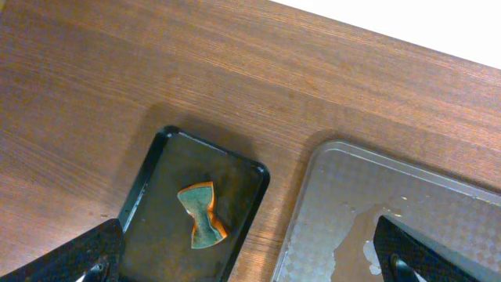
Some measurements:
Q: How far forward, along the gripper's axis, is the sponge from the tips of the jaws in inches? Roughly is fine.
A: Approximately 9 inches.
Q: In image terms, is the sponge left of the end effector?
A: Yes
